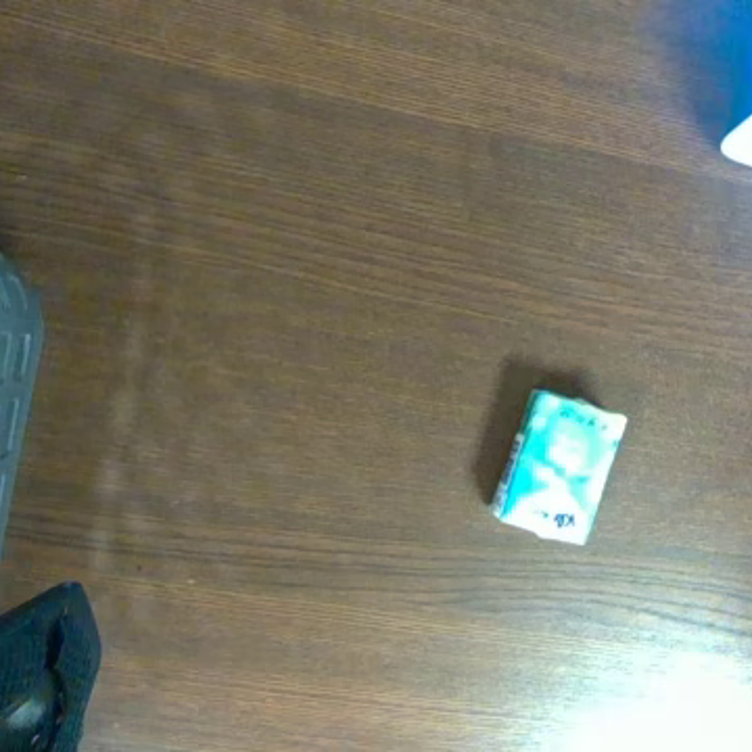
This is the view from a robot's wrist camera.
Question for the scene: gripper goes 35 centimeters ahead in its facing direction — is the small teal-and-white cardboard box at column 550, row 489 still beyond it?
No
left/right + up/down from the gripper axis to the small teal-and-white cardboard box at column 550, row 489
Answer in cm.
Go 6.2 centimeters to the right and 14.7 centimeters down.
